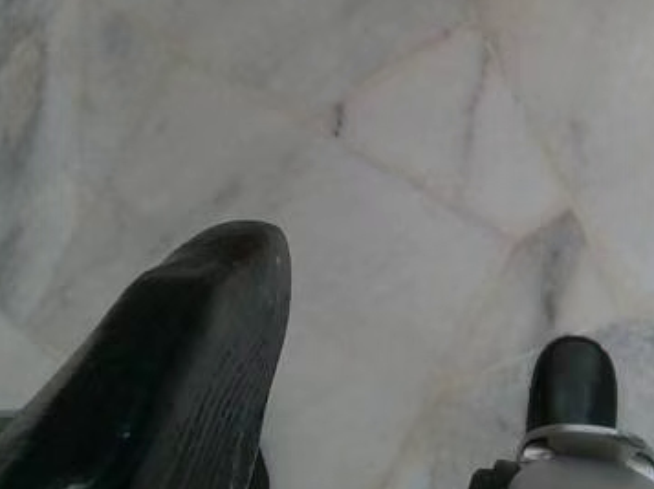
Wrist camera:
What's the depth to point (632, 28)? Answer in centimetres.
Roughly 62.1cm
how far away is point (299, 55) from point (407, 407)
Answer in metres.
Roughly 0.350m
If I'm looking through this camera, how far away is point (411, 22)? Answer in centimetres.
Roughly 69.4cm
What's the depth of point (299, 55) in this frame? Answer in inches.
Roughly 28.4in
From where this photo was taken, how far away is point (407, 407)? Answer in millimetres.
Roughly 644mm
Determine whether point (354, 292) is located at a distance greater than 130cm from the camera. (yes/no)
No
